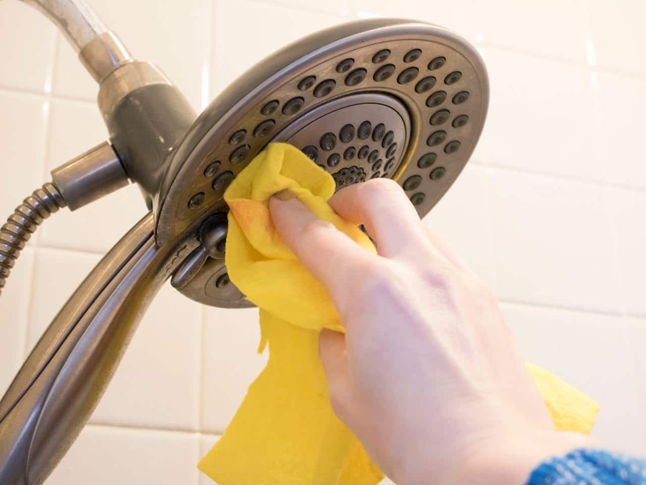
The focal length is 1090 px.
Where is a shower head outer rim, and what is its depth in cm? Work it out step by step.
Pixel: (288, 70)
Opposite edges: (164, 177), (456, 34)
Apparent size = sqrt((456 - 164)^2 + (177 - 34)^2) = 325 px
Physical size ≈ 15.0 cm
Distance = focal length * physical size / apparent size = 1090 * 15.0 / 325 = 50.3 cm
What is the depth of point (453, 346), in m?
0.469
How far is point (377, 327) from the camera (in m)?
0.471
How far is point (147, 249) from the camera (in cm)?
55.9
